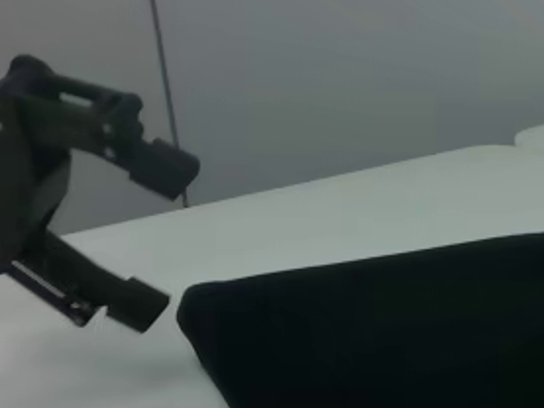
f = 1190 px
depth of the spot at pixel (x=326, y=144)
(in cm) A rough figure will do. Format: JSON

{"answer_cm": 90}

distance camera the spot at pixel (x=326, y=142)
(in cm) A rough figure will do. Format: JSON

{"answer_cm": 90}

Quick one: depth of the spot at pixel (x=232, y=232), in cm? A rough figure will do. Format: JSON

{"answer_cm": 70}

the spot at pixel (x=165, y=116) or the spot at pixel (x=533, y=234) nearer to camera
Format: JSON

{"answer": "spot at pixel (x=533, y=234)"}

Give the 3D distance separating the spot at pixel (x=165, y=116) and the spot at pixel (x=326, y=144). (in cm) A rough figure will do. Format: JSON

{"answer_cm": 12}

Can you measure the spot at pixel (x=224, y=10) to the spot at pixel (x=232, y=232), in cm? A rough figure will do. Format: JSON

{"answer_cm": 22}

Using depth, how far is the spot at pixel (x=326, y=142) from the spot at pixel (x=533, y=234), in cm? A rough figure will do. Format: JSON

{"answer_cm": 31}

How far away does the spot at pixel (x=162, y=126) sit from the point where this was shot, in cm? A rough figure will do. Format: JSON

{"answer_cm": 88}

